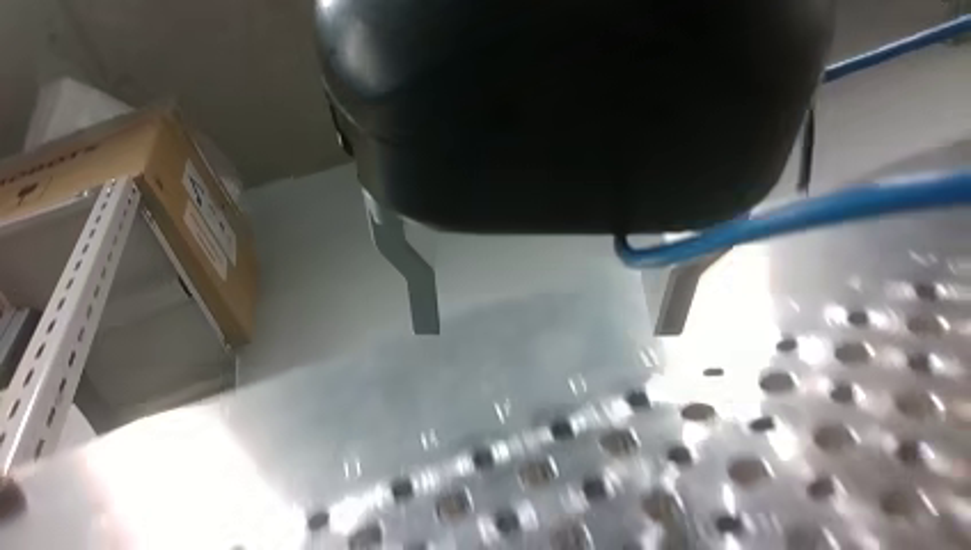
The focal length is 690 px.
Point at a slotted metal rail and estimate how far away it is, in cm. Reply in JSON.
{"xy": [62, 310], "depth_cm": 82.6}
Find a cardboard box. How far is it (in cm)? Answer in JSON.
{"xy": [161, 207], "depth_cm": 121.0}
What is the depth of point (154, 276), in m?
1.255
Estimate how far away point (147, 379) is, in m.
1.355
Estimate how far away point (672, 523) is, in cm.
13.9
